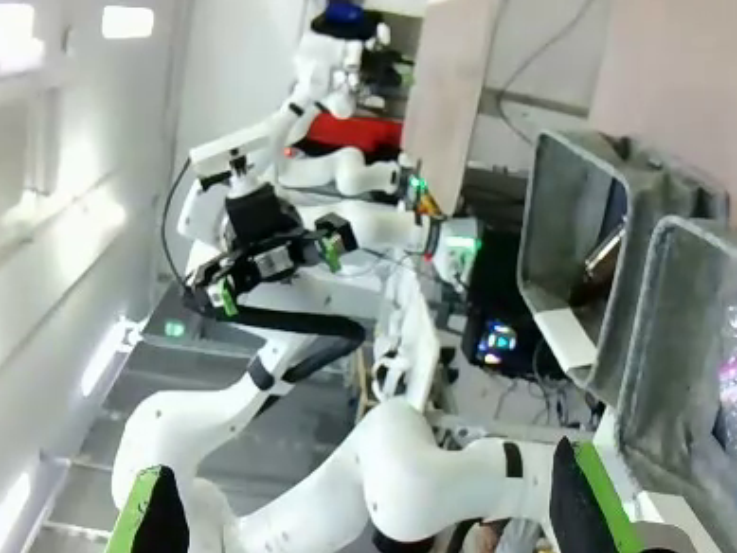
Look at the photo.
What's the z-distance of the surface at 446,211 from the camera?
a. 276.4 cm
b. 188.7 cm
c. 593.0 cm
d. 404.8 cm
b. 188.7 cm
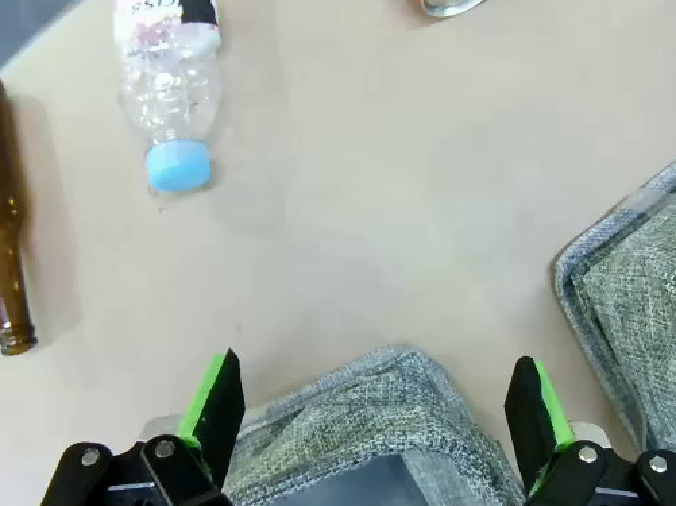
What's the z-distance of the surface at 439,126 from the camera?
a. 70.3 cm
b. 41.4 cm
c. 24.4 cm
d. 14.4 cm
c. 24.4 cm
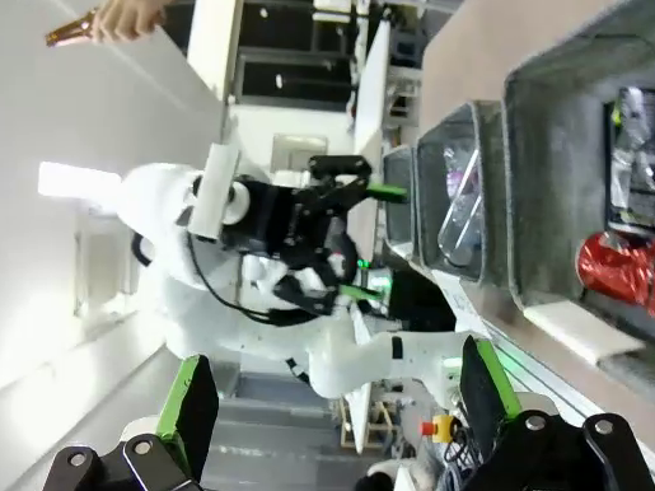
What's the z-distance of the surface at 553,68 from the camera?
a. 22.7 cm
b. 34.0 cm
b. 34.0 cm
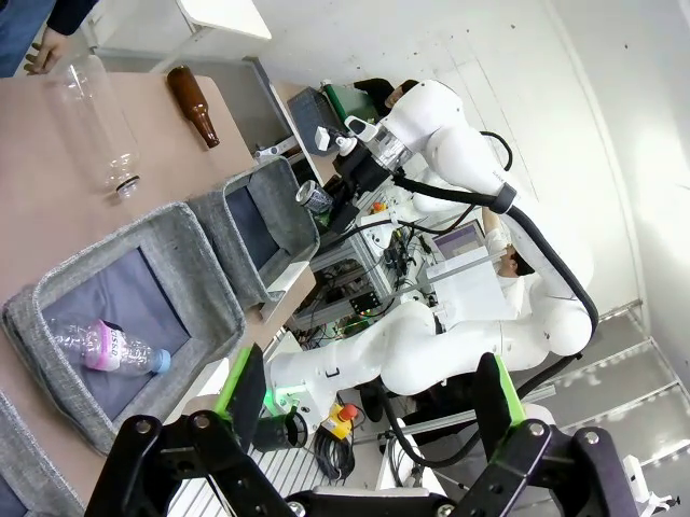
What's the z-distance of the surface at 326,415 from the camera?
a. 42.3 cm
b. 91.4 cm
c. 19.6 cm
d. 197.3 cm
b. 91.4 cm
